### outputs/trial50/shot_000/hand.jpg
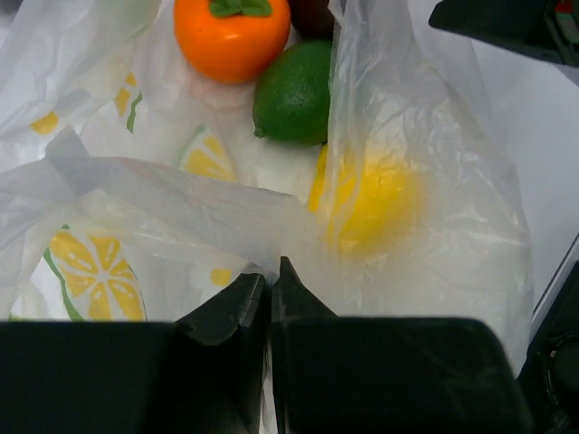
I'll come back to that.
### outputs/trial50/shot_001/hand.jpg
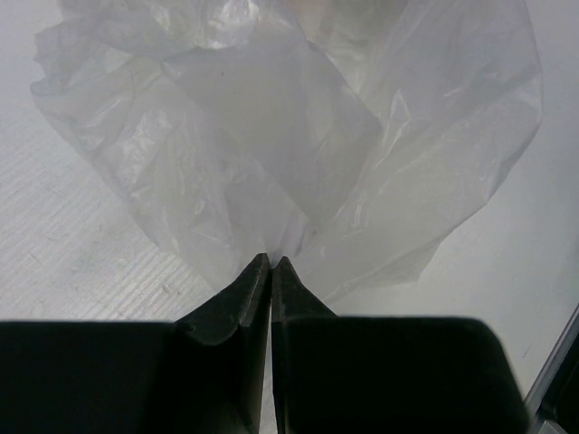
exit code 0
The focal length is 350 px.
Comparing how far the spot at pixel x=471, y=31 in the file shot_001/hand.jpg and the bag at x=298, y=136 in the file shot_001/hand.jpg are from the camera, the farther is the spot at pixel x=471, y=31 in the file shot_001/hand.jpg.
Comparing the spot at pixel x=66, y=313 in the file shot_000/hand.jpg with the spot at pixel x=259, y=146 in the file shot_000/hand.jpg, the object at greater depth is the spot at pixel x=259, y=146 in the file shot_000/hand.jpg.
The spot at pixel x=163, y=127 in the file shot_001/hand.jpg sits 21.8 cm from the camera.
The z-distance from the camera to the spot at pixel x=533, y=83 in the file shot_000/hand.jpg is 35.8 cm.
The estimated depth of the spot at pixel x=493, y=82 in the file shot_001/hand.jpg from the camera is 29.2 cm.
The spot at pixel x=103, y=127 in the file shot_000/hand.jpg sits 25.7 cm from the camera.
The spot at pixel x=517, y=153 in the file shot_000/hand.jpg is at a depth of 32.7 cm.
